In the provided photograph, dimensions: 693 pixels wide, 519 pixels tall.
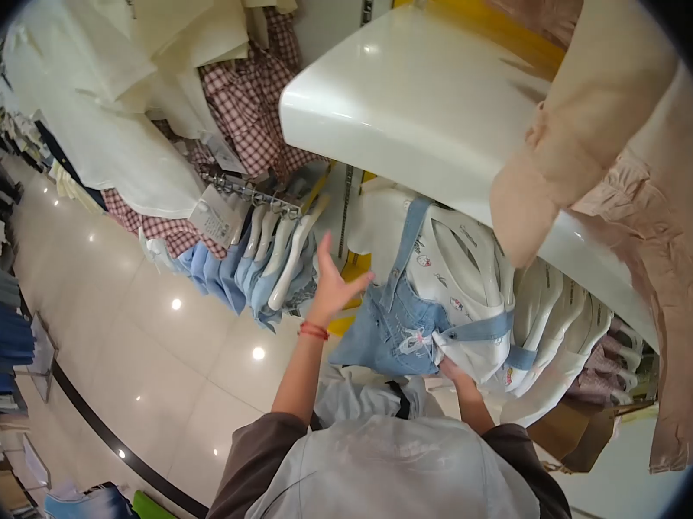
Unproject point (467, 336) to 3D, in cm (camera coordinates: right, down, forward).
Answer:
(19.4, 12.1, 38.3)

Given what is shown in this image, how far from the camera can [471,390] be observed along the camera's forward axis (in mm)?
420

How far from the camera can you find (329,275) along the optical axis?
0.422 metres

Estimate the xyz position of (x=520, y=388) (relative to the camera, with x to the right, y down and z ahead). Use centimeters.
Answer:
(28.1, 20.1, 32.3)

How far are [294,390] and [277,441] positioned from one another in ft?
0.335

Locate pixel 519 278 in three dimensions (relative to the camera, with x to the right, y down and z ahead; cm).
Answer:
(26.3, 2.6, 34.4)

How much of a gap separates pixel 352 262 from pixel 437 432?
1.074 meters

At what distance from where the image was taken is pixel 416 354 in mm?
495

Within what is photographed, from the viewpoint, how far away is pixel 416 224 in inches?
14.99

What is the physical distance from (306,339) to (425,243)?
9.30 inches

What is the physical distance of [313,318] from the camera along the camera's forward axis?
40.4 cm

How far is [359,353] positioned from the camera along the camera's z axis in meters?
0.687

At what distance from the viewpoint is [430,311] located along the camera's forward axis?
442 mm

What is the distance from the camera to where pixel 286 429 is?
0.299 metres

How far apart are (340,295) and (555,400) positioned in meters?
0.423

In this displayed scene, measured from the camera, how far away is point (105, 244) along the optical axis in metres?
1.524
